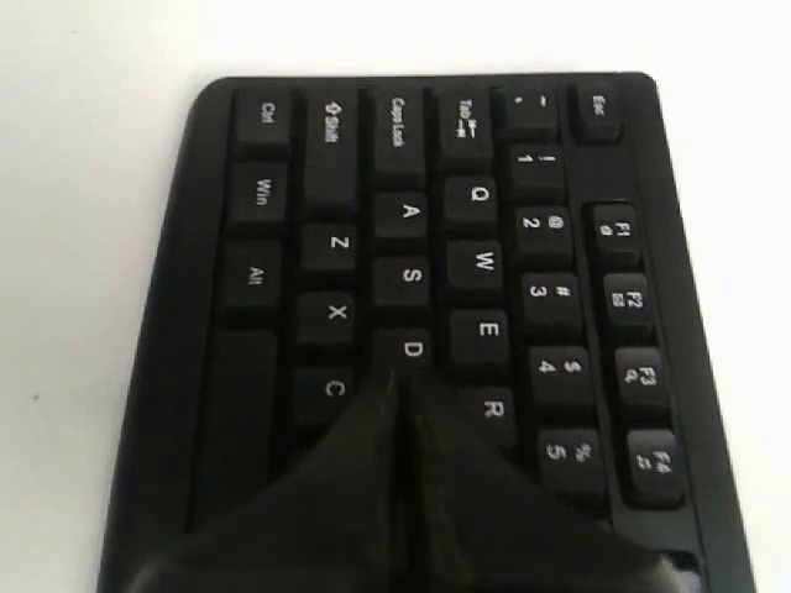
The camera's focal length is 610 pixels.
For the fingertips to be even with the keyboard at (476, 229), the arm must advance 55 mm.
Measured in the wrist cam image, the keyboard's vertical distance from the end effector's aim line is 27 mm up.
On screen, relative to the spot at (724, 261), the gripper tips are lower.
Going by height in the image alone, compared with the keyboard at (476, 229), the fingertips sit lower.
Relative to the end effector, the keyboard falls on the right.
